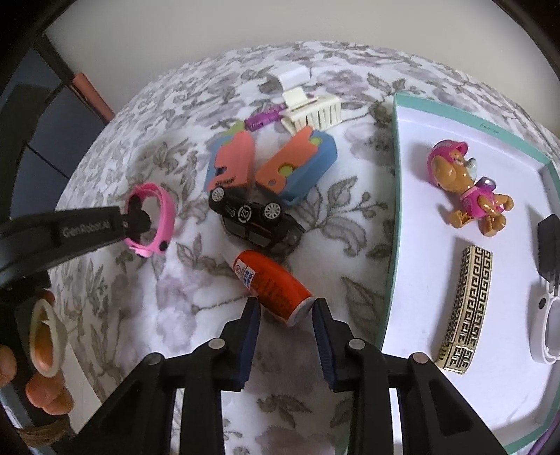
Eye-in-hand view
Input: Estimate the distance from the camera to pixel 406,186. Roughly is fine.
Output: 0.14 m
Input: Estimate the distance from the camera to pixel 246,149. Roughly is fine.
Output: 0.17 m
Input: Estimate the distance from the camera to pixel 240,354. Roughly is fine.
Output: 0.07 m
Input: Estimate the distance from the camera to pixel 421,302. Roughly is fine.
Output: 0.11 m
Input: Estimate the distance from the camera to pixel 280,279. Roughly is fine.
Output: 0.11 m
Input: Estimate the distance from the camera to pixel 298,194. Roughly is fine.
Output: 0.15 m
Input: How far away does pixel 452,195 sit from the point where this was shot? Roughly is fine.
Output: 0.13 m
